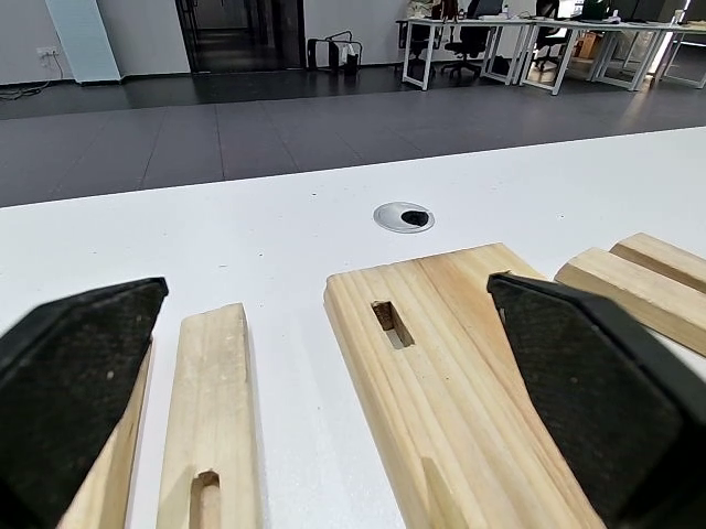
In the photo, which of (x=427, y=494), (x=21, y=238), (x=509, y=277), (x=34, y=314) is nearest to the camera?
(x=34, y=314)

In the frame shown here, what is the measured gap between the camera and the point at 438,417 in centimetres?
15.8

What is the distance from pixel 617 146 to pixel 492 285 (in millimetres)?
665

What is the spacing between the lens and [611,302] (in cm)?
6.6

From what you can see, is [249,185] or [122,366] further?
[249,185]

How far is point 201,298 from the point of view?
0.262 meters

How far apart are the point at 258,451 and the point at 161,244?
0.787 ft

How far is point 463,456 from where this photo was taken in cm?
14.4

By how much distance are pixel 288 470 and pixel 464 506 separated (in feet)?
0.263

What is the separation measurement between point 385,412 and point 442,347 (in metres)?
0.054

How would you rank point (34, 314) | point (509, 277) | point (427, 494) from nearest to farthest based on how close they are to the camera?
point (34, 314)
point (509, 277)
point (427, 494)

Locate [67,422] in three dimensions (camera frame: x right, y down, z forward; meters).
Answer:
(-0.053, 0.027, 0.062)

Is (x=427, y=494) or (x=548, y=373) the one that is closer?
(x=548, y=373)

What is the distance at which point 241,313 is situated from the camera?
0.217 metres

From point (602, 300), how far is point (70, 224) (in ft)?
1.470

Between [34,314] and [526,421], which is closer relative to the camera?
[34,314]

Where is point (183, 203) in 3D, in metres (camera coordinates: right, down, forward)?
(-0.193, -0.087, 0.386)

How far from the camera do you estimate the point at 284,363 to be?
0.210m

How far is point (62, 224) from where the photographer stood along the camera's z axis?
1.142 ft

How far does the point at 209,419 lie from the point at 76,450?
10.5 cm

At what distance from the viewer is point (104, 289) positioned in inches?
3.00

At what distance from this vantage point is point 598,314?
2.45 inches

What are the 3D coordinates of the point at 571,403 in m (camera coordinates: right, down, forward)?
(0.044, 0.025, 0.066)
